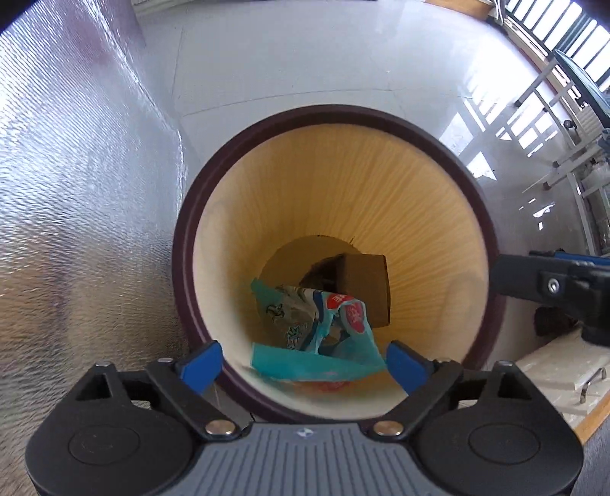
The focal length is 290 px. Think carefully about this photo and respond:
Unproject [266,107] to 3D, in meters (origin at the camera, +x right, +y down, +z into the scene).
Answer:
(-0.120, -0.539, 0.776)

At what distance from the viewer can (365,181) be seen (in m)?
0.256

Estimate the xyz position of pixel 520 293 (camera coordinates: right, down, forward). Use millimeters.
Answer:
(97, 7, 100)

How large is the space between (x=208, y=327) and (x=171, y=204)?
0.701 feet

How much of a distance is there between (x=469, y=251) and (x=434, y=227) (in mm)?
43

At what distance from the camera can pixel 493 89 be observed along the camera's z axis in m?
0.918

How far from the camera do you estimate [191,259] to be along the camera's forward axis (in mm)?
167

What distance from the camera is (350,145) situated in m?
0.219

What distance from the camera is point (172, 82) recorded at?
786 mm

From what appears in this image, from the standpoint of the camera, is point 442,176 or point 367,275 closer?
point 442,176

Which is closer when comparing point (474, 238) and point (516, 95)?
point (474, 238)

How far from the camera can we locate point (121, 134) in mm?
200

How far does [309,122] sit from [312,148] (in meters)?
0.028

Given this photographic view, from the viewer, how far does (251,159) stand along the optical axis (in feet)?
0.636

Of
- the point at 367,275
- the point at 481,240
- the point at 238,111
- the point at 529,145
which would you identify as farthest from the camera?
the point at 529,145

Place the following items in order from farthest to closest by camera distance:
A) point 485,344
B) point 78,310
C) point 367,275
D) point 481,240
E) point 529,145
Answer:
point 529,145 → point 367,275 → point 481,240 → point 485,344 → point 78,310

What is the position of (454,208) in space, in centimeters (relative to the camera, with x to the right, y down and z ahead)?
(12.6, -5.9, 21.2)

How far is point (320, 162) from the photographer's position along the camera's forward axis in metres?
0.236

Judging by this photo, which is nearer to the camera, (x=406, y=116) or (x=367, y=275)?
(x=367, y=275)

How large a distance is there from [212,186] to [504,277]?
0.180m

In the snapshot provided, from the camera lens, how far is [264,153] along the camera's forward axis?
19.8 centimetres

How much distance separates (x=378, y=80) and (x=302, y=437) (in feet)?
3.688
